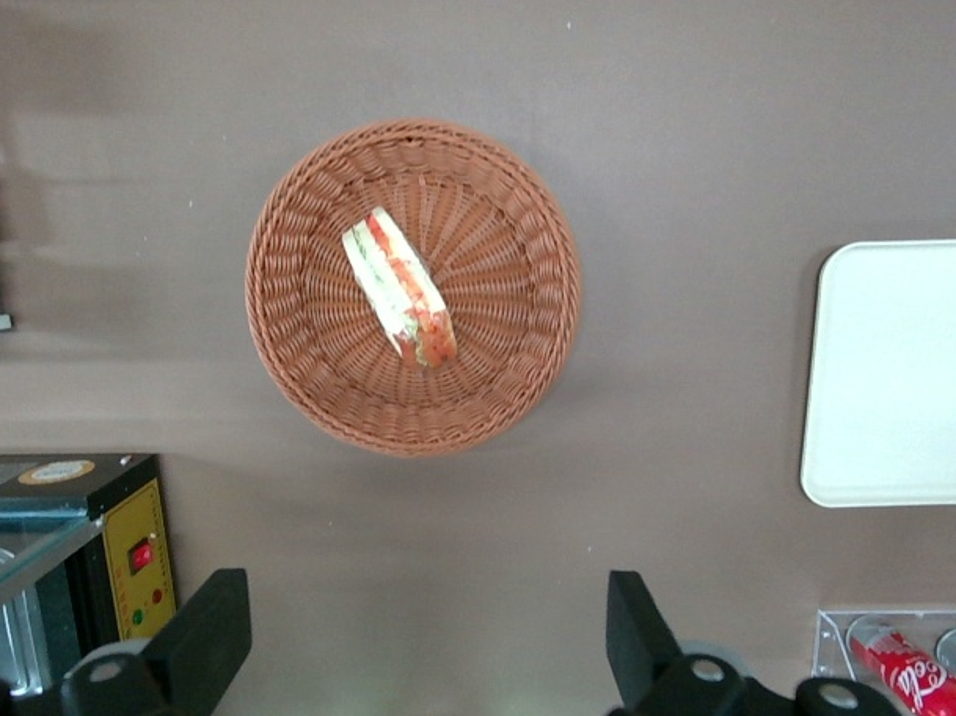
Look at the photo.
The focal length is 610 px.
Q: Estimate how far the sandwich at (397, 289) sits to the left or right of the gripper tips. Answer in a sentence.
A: In the left-right direction, the sandwich at (397, 289) is displaced from the claw by 50 mm left.
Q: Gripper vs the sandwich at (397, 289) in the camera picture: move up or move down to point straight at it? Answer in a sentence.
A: To line up on the sandwich at (397, 289), the camera view shows the gripper should go up.
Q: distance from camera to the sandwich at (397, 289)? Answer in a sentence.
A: Looking through the camera, the sandwich at (397, 289) is about 482 mm away.
